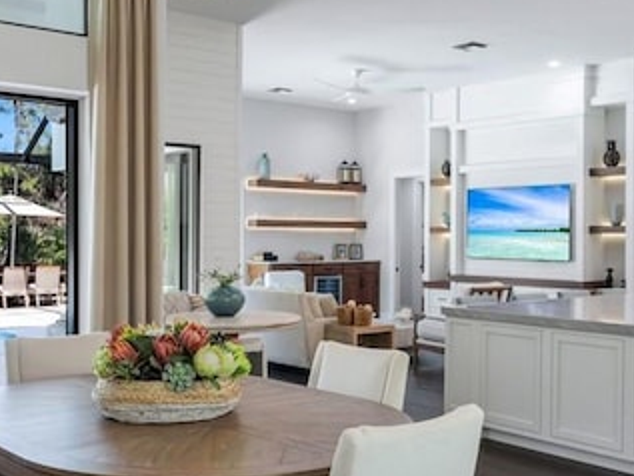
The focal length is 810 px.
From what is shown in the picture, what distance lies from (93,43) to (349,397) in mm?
3153

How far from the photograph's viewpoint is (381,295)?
38.2 ft

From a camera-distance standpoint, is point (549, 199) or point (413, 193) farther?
point (413, 193)

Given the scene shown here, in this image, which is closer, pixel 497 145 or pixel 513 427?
pixel 513 427

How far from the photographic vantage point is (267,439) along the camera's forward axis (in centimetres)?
229

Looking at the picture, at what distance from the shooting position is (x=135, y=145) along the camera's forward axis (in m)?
5.12

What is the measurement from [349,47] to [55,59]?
388 centimetres

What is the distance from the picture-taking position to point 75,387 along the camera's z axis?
10.0ft

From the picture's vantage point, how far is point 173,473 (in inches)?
77.5

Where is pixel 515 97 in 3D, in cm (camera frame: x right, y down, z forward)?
(238, -169, 974)

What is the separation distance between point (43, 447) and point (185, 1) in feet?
16.1

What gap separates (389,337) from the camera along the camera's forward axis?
24.6 feet

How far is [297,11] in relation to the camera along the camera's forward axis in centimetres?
690

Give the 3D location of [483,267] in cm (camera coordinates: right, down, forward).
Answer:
(209, 37, 1016)

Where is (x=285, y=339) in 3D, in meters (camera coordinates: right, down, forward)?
(-0.30, 0.95, 7.56)

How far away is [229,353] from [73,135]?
3.04 metres

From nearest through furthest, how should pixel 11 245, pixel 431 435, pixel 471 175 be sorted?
pixel 431 435
pixel 11 245
pixel 471 175

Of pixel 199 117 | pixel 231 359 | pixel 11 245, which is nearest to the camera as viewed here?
pixel 231 359

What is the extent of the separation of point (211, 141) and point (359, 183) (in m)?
5.05

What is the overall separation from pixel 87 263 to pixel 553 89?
6253 mm

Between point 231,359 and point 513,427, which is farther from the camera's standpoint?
point 513,427

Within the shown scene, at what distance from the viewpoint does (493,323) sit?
16.2ft

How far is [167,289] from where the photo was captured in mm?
6840
